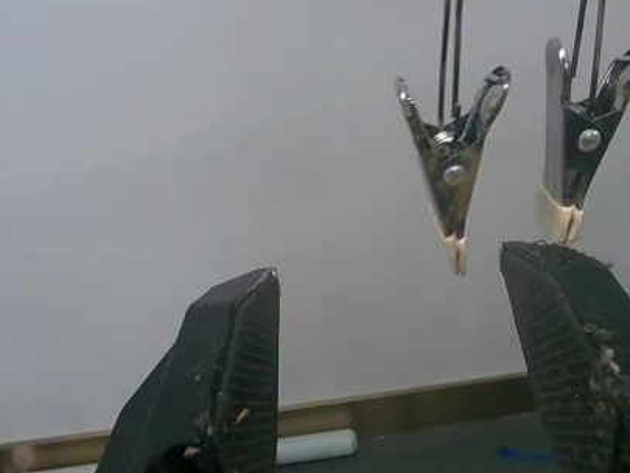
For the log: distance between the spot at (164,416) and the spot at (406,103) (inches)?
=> 8.0 inches
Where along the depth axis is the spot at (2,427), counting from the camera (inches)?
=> 38.9 inches
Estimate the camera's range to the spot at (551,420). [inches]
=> 3.3 inches
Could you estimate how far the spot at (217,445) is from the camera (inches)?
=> 2.6 inches
